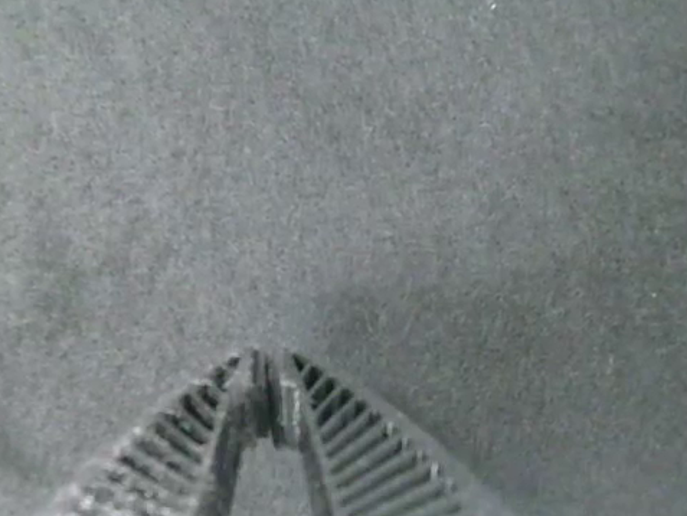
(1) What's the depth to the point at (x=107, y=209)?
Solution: Approximately 6.1 inches
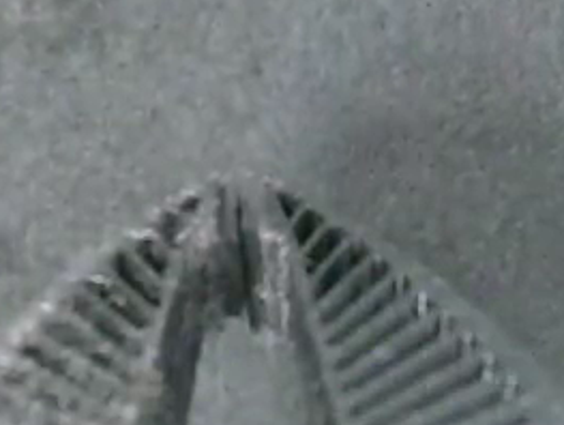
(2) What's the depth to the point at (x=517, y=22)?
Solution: Approximately 5.7 inches
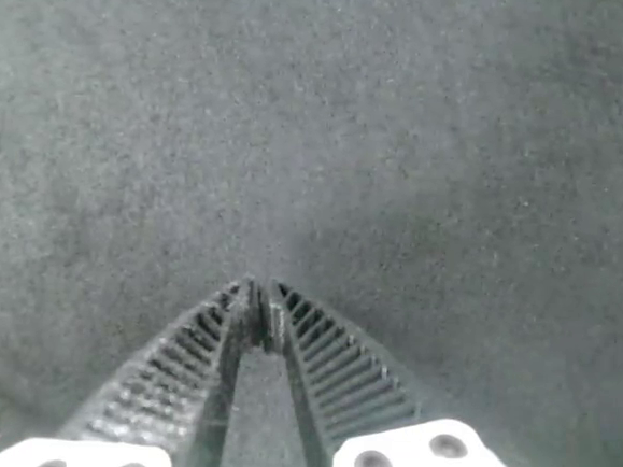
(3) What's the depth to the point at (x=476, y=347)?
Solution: Approximately 5.8 inches
